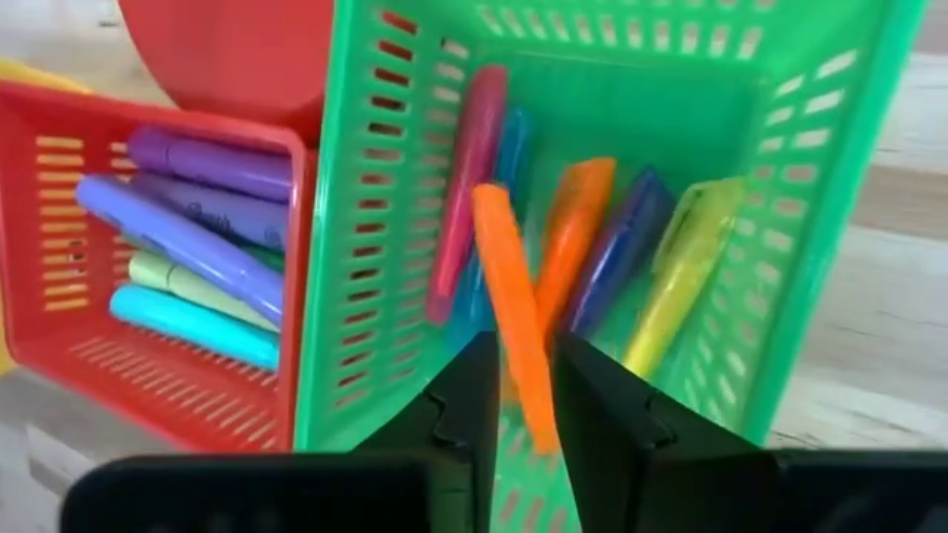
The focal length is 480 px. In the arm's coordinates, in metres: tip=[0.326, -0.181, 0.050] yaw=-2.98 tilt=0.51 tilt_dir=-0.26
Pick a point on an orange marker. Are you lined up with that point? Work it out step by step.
Orange marker: pixel (581, 200)
Spot straight below the gripper: (575, 310)
Offset right in the image ≈ -0.001 m
Offset up in the image ≈ 0.033 m
Image right, in the arm's axes = (cos(yaw), sin(yaw)) = (cos(-2.98), sin(-2.98)) = (-0.987, -0.161)
Image up, in the arm's axes = (-sin(yaw), cos(yaw)) = (0.161, -0.987)
Move = offset right × image right + offset up × image up = -0.001 × (-0.987, -0.161) + 0.033 × (0.161, -0.987) = (0.006, -0.032) m
Target = tip + move = (0.326, -0.181) + (0.006, -0.032) = (0.332, -0.213) m
Length of the move = √(0.006² + (-0.032)²) = 0.033 m
Lined up (within 0.02 m)? 0.033 ≥ 0.02, so no
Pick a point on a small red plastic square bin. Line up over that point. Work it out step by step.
Small red plastic square bin: pixel (215, 404)
Spot straight below the gripper: (575, 310)
Offset right in the image ≈ -0.133 m
Offset up in the image ≈ -0.047 m
Image right, in the arm's axes = (cos(yaw), sin(yaw)) = (cos(-2.98), sin(-2.98)) = (-0.987, -0.161)
Image up, in the arm's axes = (-sin(yaw), cos(yaw)) = (0.161, -0.987)
Move = offset right × image right + offset up × image up = -0.133 × (-0.987, -0.161) + (-0.047) × (0.161, -0.987) = (0.124, 0.068) m
Target = tip + move = (0.326, -0.181) + (0.124, 0.068) = (0.450, -0.113) m
Length of the move = √(0.124² + 0.068²) = 0.141 m
Lined up before the move (within 0.02 m)? 0.141 ≥ 0.02, so no
